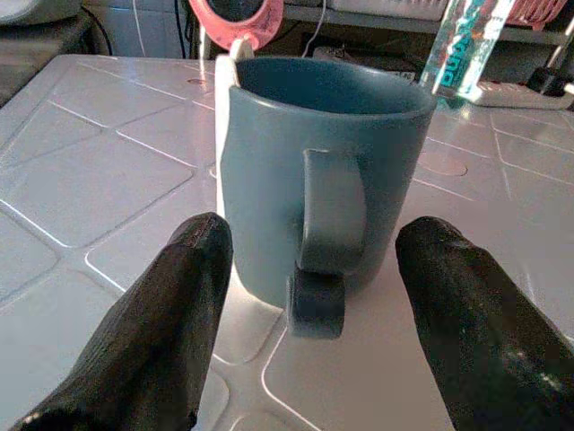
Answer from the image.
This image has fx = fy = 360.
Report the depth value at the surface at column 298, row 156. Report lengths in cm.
10.9 cm, roughly.

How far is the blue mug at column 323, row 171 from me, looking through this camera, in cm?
I'd say 10.0 cm.

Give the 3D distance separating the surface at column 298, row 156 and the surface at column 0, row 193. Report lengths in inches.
Just about 7.8 in.

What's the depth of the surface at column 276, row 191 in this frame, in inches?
Looks like 4.6 in.

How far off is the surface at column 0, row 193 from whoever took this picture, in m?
The depth is 0.210 m.

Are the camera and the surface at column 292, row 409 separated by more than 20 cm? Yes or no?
No

